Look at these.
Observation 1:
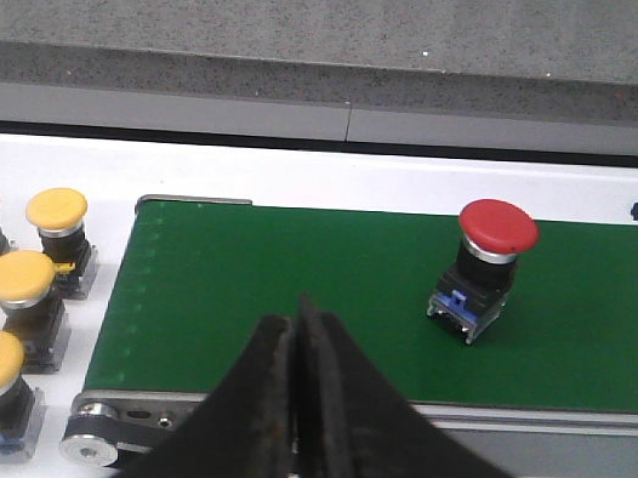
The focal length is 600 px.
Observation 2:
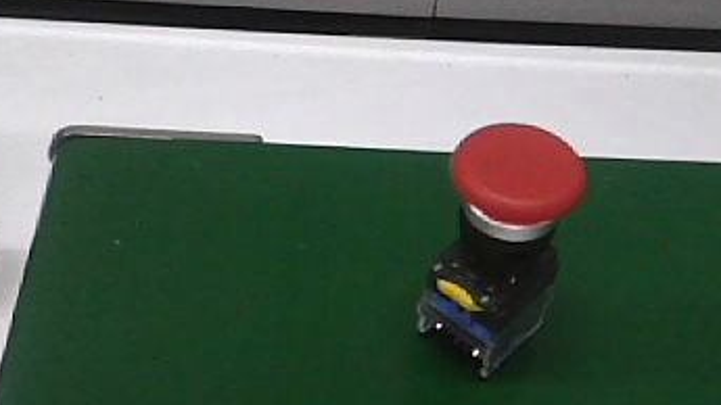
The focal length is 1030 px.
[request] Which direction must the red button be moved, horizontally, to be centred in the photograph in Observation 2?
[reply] left
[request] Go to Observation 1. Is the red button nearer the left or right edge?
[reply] right
